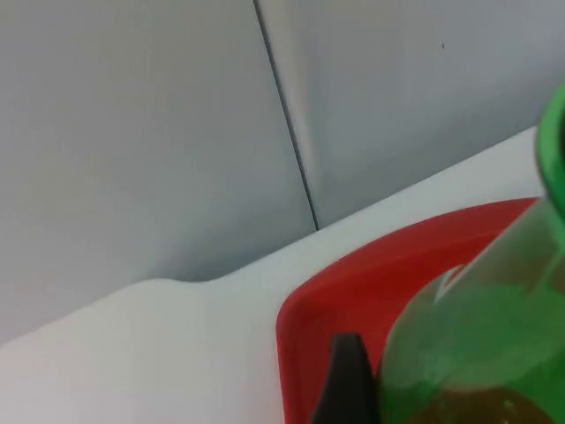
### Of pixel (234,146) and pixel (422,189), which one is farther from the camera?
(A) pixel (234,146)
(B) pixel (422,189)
(B)

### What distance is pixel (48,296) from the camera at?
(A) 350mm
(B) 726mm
(A)

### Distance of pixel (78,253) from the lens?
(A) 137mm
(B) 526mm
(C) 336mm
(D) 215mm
(C)

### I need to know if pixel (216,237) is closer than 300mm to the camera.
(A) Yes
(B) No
(B)

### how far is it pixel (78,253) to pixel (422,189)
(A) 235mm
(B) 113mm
(A)

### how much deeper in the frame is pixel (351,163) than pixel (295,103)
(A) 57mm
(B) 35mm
(A)

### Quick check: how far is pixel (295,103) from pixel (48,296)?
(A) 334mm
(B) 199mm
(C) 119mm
(B)

